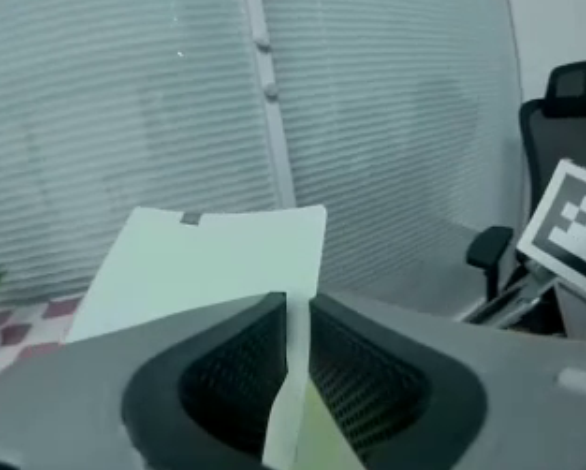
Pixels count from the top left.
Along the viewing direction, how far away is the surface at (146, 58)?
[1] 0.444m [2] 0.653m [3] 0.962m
1
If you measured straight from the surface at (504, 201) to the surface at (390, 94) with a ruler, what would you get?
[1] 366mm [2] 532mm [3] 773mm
3
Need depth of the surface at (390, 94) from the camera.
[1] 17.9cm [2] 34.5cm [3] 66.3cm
3
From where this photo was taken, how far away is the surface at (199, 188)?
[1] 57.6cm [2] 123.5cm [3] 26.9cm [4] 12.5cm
1
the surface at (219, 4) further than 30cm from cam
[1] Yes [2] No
1
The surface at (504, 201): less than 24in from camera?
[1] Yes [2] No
2
